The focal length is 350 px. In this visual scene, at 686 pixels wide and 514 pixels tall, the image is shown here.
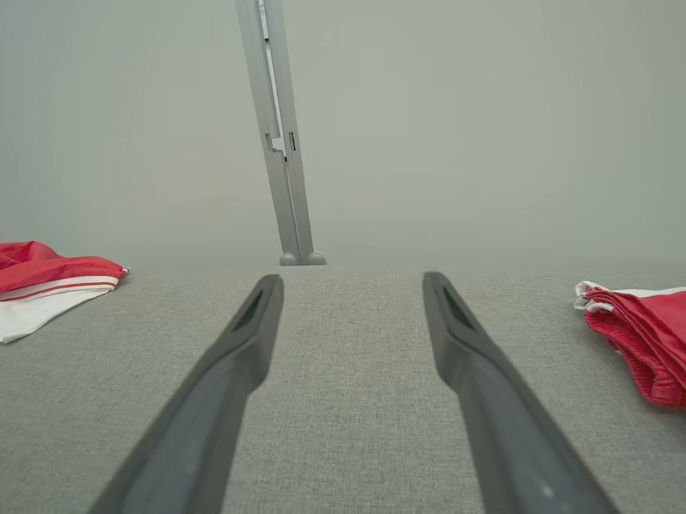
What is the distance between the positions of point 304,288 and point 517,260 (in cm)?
51.4

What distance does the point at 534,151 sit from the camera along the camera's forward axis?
635 millimetres

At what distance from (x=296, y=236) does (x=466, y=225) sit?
358mm

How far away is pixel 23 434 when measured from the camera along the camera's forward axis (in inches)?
9.93

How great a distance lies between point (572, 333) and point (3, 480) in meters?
0.44

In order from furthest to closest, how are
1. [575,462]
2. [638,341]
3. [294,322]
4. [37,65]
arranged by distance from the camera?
1. [37,65]
2. [294,322]
3. [638,341]
4. [575,462]

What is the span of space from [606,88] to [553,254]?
309 mm

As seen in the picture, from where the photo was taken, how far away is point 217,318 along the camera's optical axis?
36.2 cm

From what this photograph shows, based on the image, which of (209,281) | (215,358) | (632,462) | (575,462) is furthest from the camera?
(209,281)

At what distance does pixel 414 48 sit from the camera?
589 mm

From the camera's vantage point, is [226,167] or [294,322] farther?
[226,167]

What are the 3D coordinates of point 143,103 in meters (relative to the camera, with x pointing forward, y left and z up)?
(0.691, 0.398, 0.308)

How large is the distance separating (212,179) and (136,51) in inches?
10.70

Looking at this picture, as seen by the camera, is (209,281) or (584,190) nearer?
(209,281)

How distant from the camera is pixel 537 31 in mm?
555

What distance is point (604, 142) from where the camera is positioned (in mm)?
612

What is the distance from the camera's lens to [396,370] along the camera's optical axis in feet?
0.92

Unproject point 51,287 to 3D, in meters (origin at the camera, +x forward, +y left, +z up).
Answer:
(0.441, 0.374, -0.039)

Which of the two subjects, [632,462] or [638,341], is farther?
[638,341]

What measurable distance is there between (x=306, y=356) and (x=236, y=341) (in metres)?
0.23

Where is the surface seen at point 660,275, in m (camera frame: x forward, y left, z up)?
(0.396, -0.362, -0.021)

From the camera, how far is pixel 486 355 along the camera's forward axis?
3.05 inches

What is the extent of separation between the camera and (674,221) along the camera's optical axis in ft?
2.14
